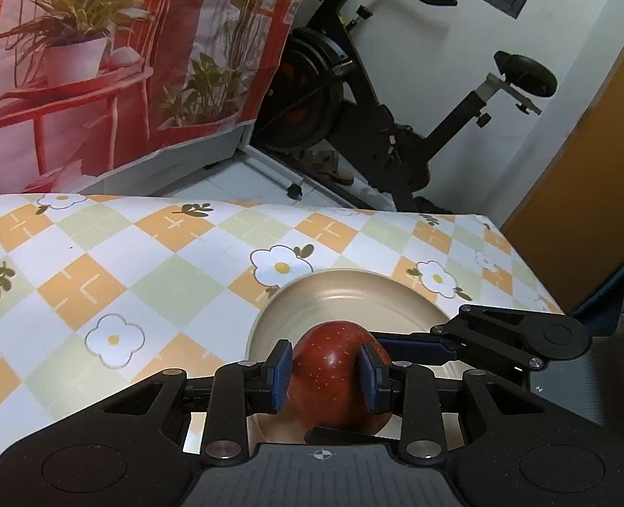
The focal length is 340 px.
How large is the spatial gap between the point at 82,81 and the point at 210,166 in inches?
28.67

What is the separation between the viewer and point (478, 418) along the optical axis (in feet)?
0.221

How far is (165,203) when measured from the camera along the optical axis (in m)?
0.322

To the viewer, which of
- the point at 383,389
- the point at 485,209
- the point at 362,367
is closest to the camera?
the point at 383,389

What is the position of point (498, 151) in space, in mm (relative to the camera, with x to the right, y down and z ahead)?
(736, -414, 1165)

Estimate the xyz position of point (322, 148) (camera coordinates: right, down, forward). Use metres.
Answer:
(0.039, -0.424, 1.329)

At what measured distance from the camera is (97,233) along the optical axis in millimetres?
257

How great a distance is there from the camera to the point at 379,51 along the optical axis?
3.921ft

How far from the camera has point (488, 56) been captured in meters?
1.002

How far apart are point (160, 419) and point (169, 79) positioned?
2.842 feet

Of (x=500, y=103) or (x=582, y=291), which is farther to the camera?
(x=500, y=103)

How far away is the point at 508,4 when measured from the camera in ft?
2.899

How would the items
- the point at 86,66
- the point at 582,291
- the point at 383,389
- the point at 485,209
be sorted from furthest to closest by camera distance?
1. the point at 485,209
2. the point at 582,291
3. the point at 86,66
4. the point at 383,389

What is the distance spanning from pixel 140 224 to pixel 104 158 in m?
0.562

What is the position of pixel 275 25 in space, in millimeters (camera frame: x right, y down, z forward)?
(-118, -711, 885)

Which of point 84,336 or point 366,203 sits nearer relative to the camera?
point 84,336

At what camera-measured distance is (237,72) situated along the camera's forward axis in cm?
90.9

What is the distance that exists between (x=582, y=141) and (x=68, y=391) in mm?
920

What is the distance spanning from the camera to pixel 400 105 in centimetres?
126.5

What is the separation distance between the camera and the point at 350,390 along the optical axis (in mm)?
143

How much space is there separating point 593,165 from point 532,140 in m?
0.601

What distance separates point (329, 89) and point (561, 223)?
844 millimetres

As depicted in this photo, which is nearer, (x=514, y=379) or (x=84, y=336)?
(x=514, y=379)
